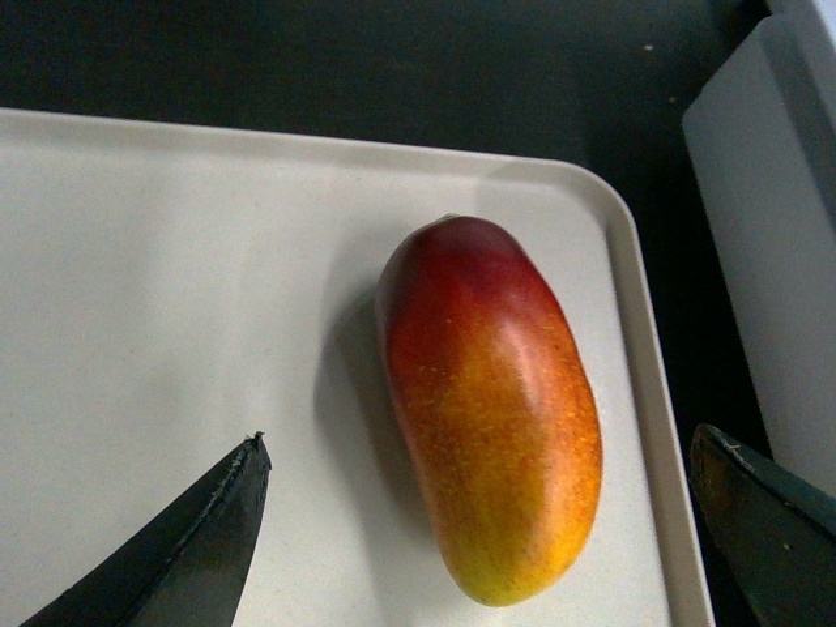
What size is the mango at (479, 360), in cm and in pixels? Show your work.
Physical span: about 10.5 cm
Endpoints: (435, 224), (552, 583)
Apparent span = sqrt((552 - 435)^2 + (583 - 224)^2) = 378 px
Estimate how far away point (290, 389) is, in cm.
18.4
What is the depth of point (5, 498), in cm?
16.0
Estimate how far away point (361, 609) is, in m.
0.162
